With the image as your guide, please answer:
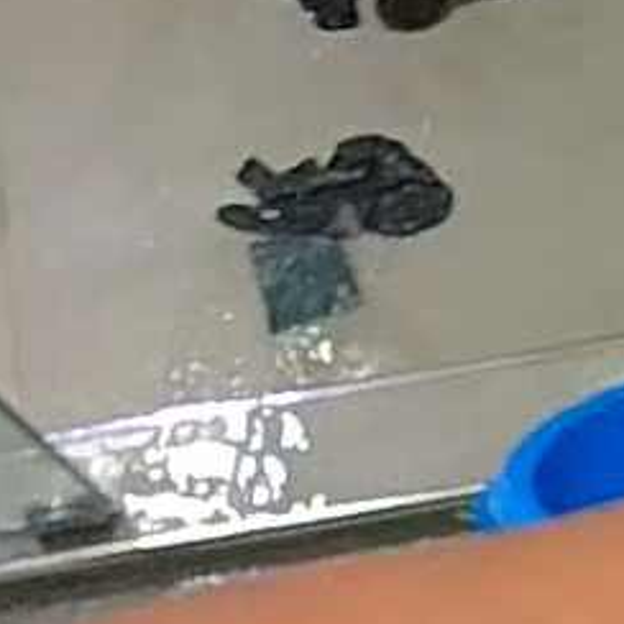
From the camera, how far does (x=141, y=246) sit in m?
1.226

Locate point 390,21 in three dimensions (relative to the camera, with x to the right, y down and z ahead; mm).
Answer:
(65, -241, 1264)

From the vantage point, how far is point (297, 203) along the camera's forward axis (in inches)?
47.74

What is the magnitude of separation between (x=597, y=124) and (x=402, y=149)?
0.159 m

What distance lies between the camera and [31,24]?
1239 mm

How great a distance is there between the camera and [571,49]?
1237mm

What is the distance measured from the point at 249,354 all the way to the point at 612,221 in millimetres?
309

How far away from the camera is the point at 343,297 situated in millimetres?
1188

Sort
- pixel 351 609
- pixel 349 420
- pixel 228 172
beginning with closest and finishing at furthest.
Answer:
pixel 351 609
pixel 349 420
pixel 228 172

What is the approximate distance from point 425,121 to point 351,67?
7.6cm

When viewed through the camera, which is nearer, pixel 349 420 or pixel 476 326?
pixel 349 420

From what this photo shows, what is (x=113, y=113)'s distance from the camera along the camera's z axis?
4.031 ft

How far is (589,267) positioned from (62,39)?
46.2 cm

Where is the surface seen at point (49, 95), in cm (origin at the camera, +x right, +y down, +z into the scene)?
(-21.2, -17.5, 123.6)

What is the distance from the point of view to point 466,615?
0.226 metres

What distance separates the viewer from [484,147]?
4.106ft

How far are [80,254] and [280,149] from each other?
7.13 inches

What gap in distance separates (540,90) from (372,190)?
16.8 centimetres

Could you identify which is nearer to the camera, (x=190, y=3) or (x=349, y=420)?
(x=349, y=420)

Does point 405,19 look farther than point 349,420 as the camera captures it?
Yes

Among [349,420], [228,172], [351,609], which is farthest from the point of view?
[228,172]

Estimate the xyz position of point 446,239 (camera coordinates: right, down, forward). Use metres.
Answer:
(0.110, -0.060, 1.254)

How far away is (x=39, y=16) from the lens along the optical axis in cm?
124.1
